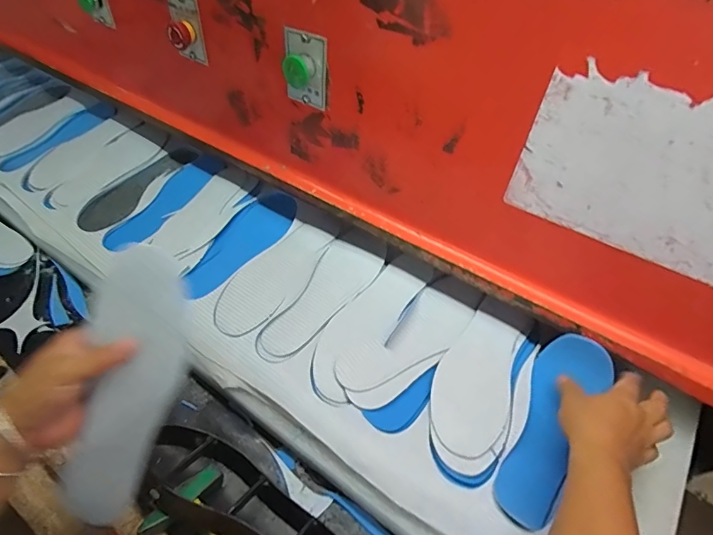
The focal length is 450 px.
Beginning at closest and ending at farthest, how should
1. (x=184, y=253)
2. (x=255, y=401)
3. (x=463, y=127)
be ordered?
(x=463, y=127)
(x=255, y=401)
(x=184, y=253)

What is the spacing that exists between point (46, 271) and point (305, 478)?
1.680 ft

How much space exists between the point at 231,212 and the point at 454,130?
39.7 centimetres

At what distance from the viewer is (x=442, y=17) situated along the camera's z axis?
16.93 inches

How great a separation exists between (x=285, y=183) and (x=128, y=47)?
1.635 feet

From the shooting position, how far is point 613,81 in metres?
0.395

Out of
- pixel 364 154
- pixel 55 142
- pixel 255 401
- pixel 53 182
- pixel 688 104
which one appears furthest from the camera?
pixel 55 142

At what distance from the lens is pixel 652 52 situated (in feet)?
1.211

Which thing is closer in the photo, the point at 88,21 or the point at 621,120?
the point at 621,120

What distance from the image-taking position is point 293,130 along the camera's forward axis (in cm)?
63.7

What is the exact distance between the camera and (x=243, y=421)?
56.2 centimetres

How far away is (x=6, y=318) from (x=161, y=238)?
23.9 cm

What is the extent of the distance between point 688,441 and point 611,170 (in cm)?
34.0

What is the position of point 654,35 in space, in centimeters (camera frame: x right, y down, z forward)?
(22.3, -17.5, 36.1)

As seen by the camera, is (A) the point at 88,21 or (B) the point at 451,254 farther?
(A) the point at 88,21

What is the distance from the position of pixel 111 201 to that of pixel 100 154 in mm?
135

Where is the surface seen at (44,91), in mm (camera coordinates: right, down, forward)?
(-669, -377, 909)

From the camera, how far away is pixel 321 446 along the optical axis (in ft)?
1.677

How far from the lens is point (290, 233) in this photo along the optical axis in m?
0.714

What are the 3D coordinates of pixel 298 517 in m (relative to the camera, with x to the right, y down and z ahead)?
(-0.063, 0.268, 0.480)

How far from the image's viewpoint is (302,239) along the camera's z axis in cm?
70.3

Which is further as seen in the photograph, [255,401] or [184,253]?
[184,253]

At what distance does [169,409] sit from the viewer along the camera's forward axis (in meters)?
0.557
